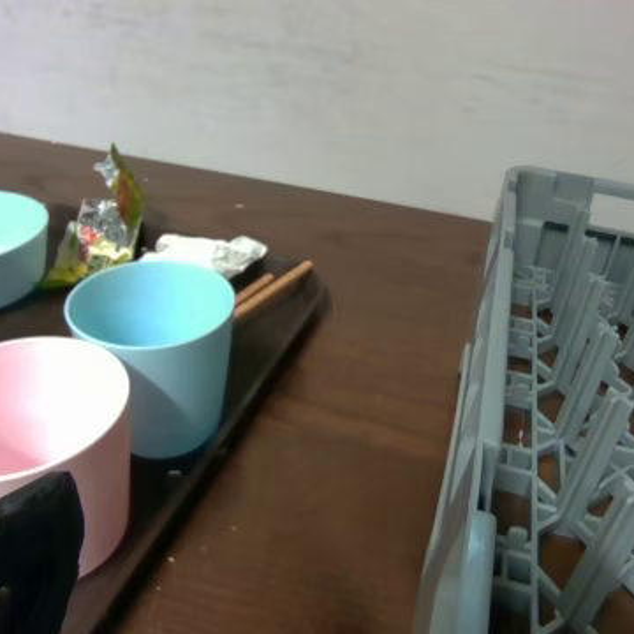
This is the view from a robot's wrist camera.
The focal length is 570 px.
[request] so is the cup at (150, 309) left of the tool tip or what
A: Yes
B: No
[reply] A
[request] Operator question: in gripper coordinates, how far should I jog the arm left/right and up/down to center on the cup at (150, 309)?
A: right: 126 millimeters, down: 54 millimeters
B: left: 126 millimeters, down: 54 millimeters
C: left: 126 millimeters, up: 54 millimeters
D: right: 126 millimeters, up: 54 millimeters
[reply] B
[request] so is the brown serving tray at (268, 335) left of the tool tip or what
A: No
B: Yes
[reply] B
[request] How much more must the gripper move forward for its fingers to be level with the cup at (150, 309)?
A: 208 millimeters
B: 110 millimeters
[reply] A
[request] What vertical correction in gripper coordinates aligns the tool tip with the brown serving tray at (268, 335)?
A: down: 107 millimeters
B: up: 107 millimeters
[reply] A
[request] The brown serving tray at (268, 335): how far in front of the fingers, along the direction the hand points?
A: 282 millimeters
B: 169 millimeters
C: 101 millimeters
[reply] A
